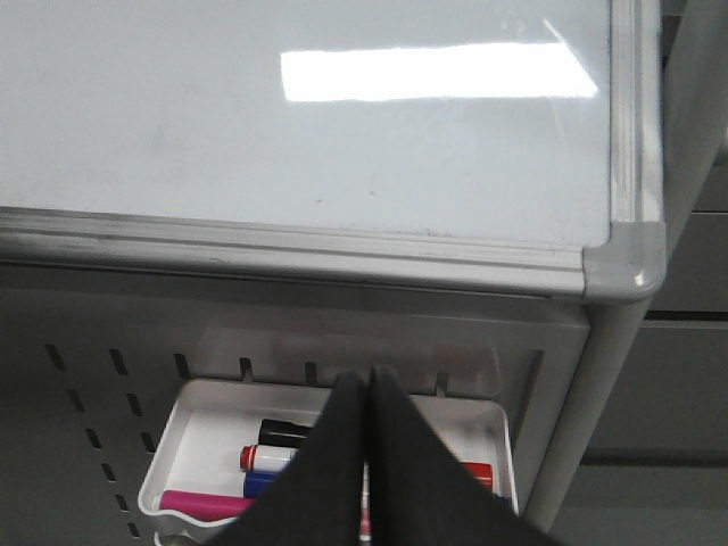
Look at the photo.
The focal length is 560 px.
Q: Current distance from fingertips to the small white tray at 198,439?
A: 25.5 centimeters
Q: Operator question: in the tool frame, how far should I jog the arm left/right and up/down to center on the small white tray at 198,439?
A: 10.1 centimeters to the left, 14.8 centimeters down
